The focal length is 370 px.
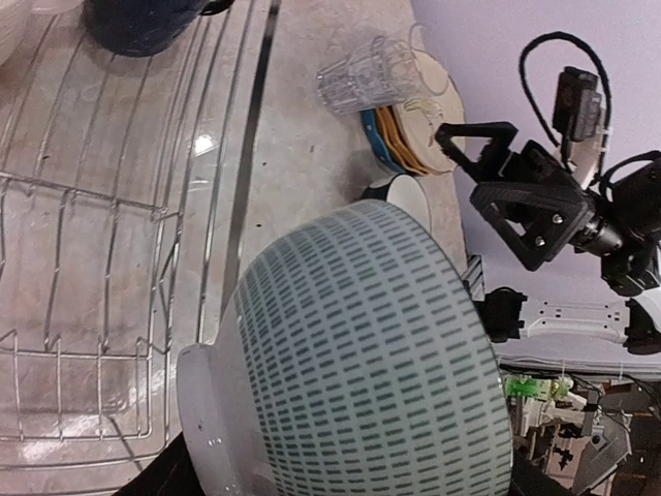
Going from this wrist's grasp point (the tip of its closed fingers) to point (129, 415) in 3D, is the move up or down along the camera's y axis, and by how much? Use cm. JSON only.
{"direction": "down", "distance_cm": 8.3}

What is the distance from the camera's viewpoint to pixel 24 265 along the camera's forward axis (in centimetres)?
18.9

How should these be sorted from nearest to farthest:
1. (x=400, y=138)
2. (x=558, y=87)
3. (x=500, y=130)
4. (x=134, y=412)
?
(x=558, y=87) → (x=134, y=412) → (x=500, y=130) → (x=400, y=138)

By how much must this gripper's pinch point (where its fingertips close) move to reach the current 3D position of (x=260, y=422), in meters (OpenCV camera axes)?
(-0.015, -0.017, -0.029)

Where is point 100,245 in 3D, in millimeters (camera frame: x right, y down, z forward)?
(-172, -3, 234)

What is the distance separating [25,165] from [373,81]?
0.338m

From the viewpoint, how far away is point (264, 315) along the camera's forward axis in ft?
0.232

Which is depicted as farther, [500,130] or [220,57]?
[220,57]

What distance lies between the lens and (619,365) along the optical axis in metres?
0.635

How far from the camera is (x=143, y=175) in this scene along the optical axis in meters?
0.260

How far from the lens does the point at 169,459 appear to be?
6.7cm

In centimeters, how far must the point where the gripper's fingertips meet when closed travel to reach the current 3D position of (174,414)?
24.0

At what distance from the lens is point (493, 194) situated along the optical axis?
23.2cm

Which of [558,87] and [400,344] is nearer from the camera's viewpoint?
[400,344]

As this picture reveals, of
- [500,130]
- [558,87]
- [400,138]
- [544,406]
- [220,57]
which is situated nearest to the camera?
[558,87]

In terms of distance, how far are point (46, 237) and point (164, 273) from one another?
101 mm

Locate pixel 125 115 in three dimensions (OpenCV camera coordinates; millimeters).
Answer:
(-164, -106, 246)

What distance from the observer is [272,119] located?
0.361 meters

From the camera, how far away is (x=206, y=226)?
0.304m

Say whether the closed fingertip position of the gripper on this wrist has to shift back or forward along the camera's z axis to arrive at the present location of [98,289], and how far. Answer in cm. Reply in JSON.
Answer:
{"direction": "forward", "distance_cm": 13.7}

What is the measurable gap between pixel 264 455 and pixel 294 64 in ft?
1.347

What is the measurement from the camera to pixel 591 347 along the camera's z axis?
0.676 m

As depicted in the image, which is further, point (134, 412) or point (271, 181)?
point (271, 181)

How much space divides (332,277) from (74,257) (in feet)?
0.783

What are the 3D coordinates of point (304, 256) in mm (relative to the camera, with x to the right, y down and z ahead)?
(-6, 2, 73)

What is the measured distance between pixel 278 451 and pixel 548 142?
757 mm
